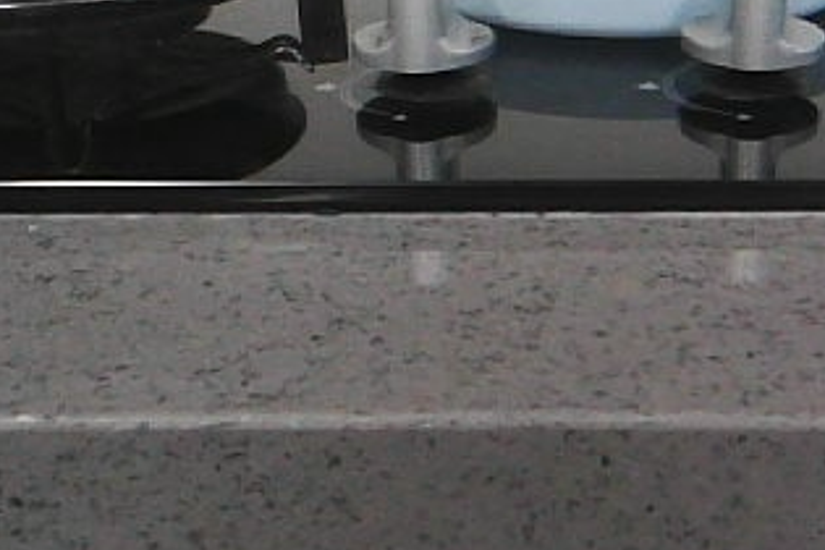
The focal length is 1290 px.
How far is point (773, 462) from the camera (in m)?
0.24
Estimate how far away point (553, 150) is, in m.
0.86
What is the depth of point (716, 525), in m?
0.24
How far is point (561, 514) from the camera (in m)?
0.24
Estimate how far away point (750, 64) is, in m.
0.35
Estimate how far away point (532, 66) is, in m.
0.41
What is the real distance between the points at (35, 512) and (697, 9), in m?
0.24
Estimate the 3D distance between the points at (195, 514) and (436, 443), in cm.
4.9
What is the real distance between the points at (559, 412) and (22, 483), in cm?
10.1
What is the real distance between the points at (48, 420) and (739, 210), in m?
0.16
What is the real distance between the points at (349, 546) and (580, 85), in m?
0.20
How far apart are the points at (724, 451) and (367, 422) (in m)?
0.07
